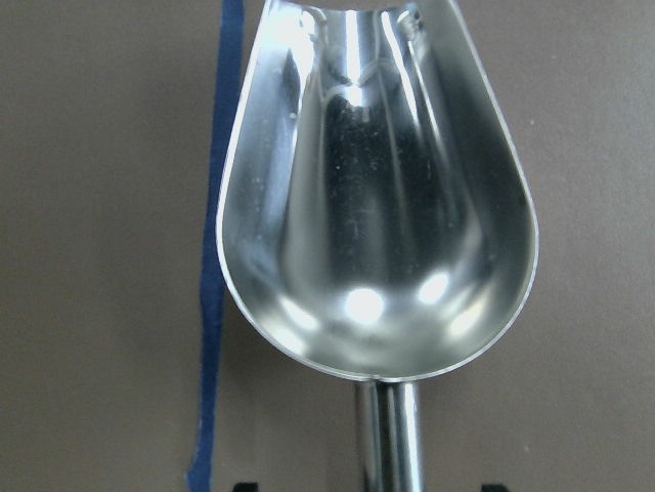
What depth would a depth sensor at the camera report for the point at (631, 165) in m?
0.20m
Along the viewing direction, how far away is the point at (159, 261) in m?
0.18m
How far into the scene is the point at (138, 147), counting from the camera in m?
0.19m
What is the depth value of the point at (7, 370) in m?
0.18m
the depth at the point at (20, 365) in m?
0.18m
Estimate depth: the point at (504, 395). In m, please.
0.18m
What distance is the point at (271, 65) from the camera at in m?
0.19m
